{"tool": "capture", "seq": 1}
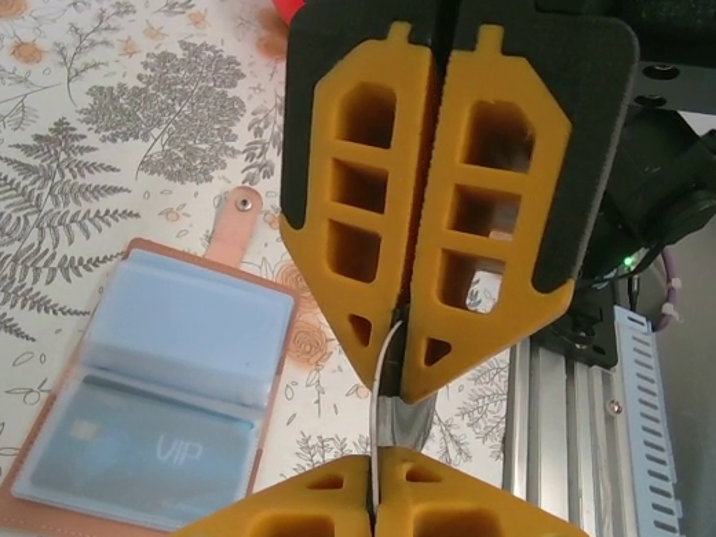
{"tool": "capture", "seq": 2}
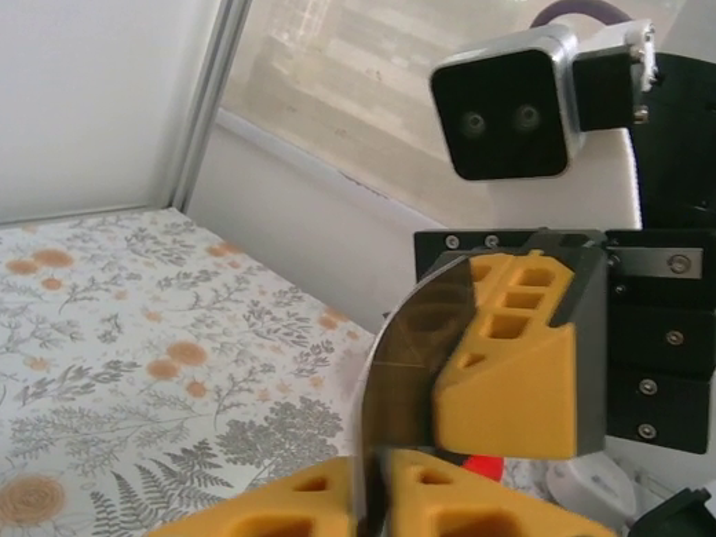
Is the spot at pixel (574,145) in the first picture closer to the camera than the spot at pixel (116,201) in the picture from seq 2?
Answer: yes
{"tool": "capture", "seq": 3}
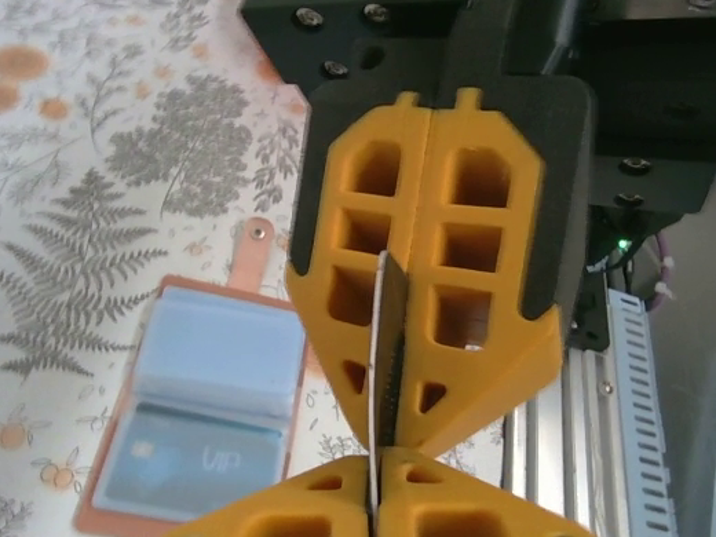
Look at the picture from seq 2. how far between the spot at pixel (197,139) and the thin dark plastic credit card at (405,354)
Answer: 828 mm
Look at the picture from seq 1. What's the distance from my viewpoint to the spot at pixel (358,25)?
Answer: 88 mm
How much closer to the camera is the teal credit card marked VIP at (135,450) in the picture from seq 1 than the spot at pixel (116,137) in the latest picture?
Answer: 168 mm
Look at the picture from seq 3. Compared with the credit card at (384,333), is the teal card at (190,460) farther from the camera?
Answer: yes
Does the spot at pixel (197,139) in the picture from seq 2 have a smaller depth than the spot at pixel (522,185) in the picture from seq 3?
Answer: no
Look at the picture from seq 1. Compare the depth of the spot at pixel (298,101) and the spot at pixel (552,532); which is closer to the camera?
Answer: the spot at pixel (552,532)
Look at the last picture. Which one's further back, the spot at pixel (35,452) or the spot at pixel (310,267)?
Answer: the spot at pixel (35,452)
